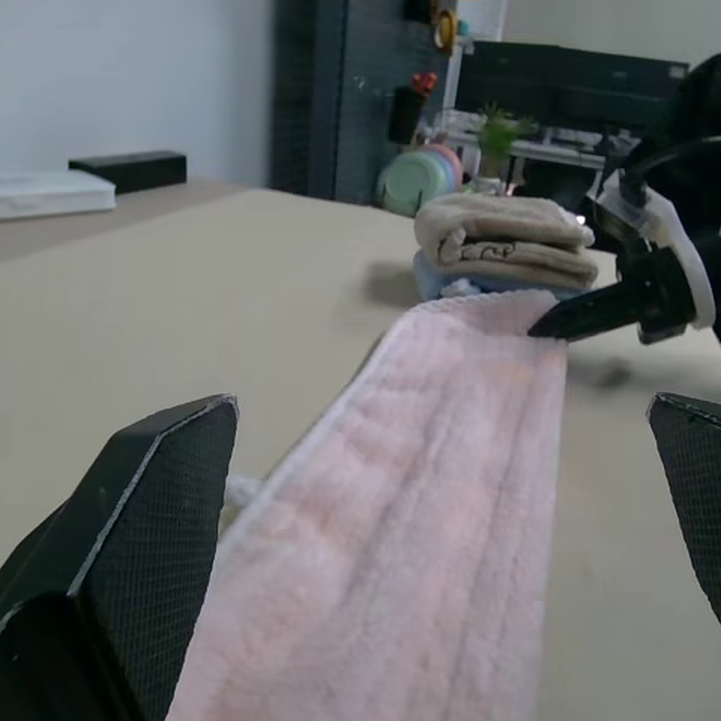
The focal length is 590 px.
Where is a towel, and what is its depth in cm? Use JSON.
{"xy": [377, 586], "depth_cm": 20.9}
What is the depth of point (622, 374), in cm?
42.2
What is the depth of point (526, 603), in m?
0.21
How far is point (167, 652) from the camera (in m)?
0.07
